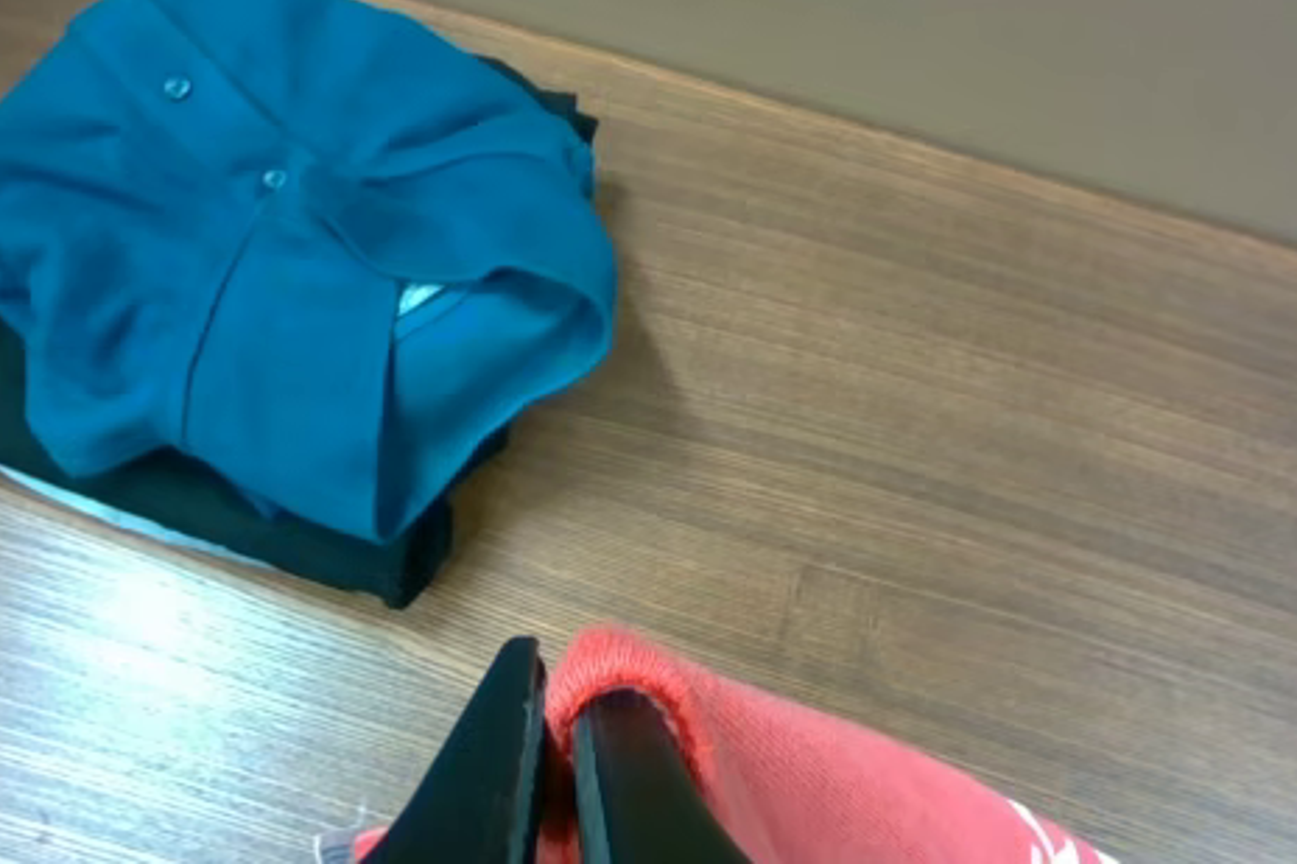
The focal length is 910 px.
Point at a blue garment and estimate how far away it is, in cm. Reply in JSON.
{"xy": [252, 160], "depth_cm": 38.0}
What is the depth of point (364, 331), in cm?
34.1
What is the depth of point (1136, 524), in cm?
43.5
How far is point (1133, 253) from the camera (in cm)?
51.6
